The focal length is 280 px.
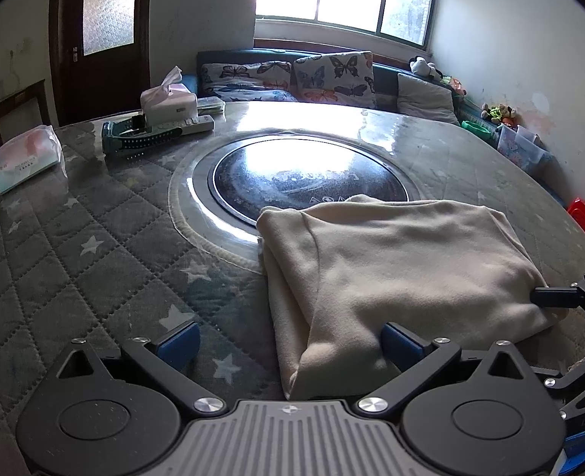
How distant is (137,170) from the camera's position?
0.981ft

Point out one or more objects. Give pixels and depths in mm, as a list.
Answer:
- cream garment [403, 269]: 188 mm
- round table [80, 254]: 189 mm
- remote [197, 123]: 386 mm

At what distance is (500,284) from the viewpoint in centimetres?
18.2

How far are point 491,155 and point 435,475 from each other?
2.433ft

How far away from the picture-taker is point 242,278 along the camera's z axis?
0.632 feet

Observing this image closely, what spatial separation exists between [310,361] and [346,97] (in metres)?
2.080

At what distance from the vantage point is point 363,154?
39.7 cm

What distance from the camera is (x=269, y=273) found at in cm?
18.4

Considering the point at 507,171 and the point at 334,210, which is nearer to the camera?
the point at 334,210

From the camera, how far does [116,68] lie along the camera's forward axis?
1623 millimetres

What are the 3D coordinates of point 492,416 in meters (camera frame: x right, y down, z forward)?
(0.046, 0.040, 0.042)

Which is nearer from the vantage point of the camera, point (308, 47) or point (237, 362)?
point (237, 362)

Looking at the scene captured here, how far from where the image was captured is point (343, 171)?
0.345 m

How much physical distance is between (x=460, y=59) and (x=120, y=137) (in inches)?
127.05

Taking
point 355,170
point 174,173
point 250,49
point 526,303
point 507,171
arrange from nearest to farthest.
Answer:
point 526,303 → point 174,173 → point 355,170 → point 507,171 → point 250,49

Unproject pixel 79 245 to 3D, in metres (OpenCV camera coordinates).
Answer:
(-0.189, 0.003, 0.197)

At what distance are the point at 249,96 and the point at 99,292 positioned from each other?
167.6 centimetres

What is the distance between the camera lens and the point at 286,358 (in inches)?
5.52
